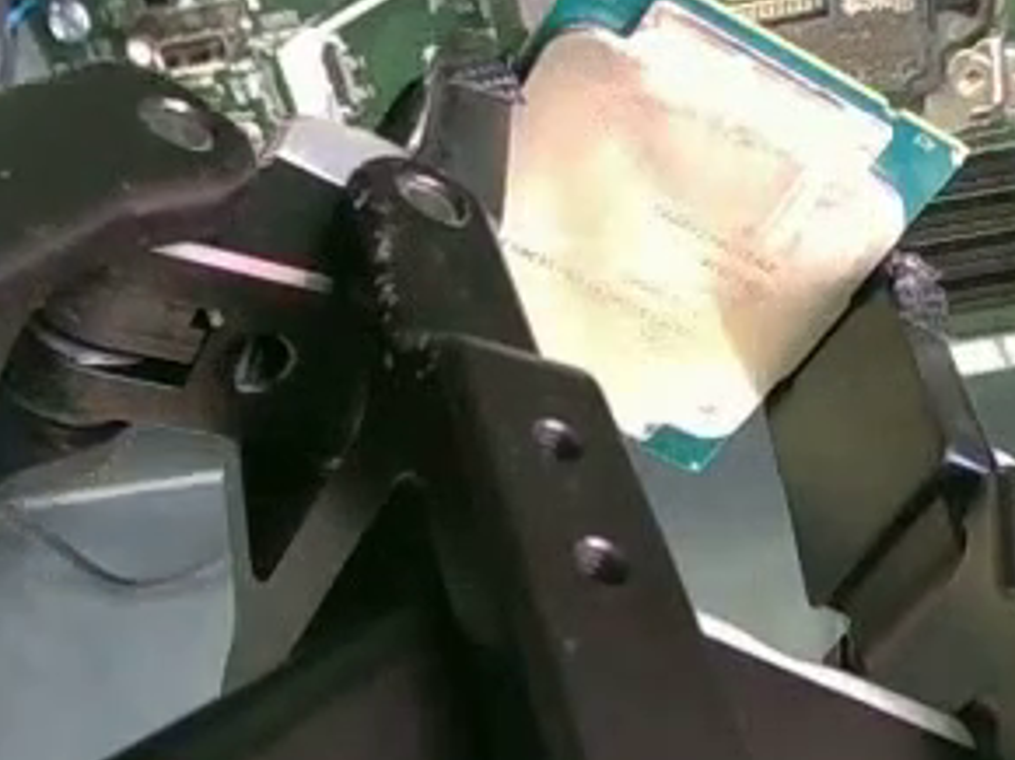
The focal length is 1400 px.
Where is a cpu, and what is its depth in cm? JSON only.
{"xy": [694, 222], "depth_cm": 14.4}
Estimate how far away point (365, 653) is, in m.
0.07
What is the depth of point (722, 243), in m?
0.15
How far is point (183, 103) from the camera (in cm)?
10.6
